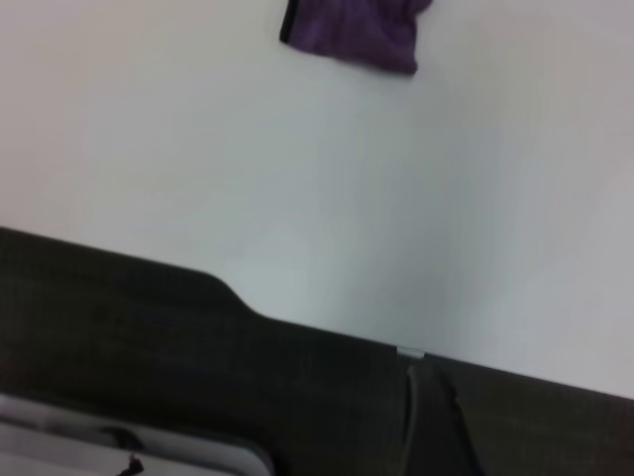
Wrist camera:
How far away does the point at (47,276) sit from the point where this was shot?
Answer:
approximately 128.6 cm
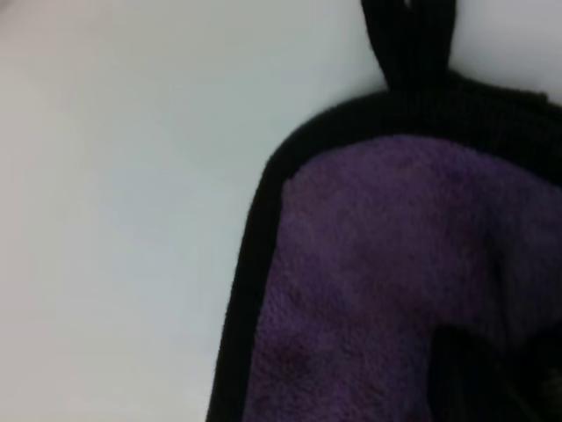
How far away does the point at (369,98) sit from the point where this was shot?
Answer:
approximately 13.4 cm
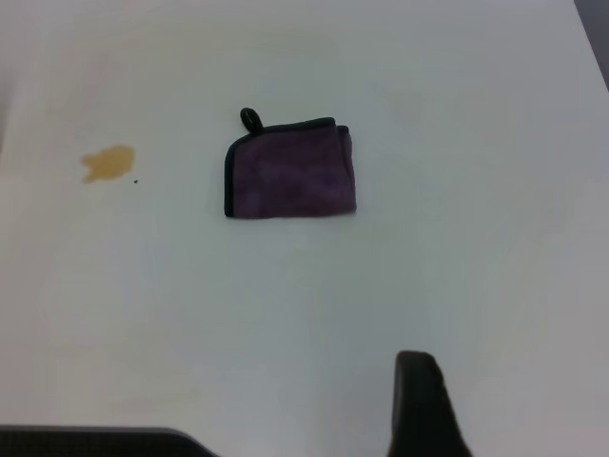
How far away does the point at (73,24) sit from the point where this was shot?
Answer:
approximately 71.4 cm
